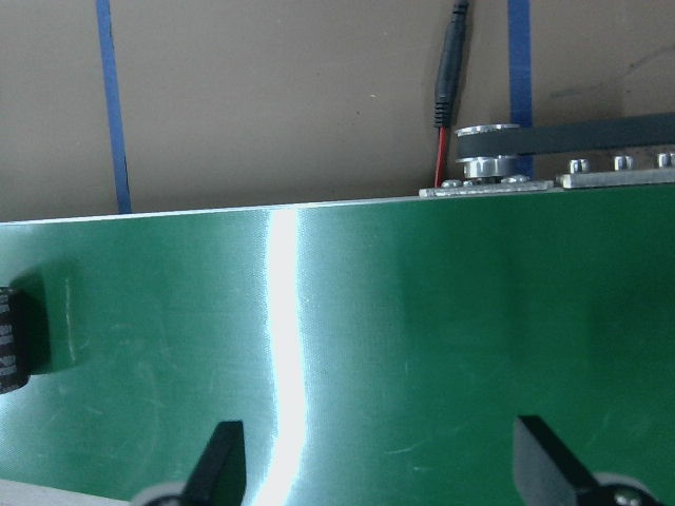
<question>Along the direction of approach, how far does the capacitor lie ahead of the tips? Reply in plain English.</question>
<answer>9.3 cm ahead.</answer>
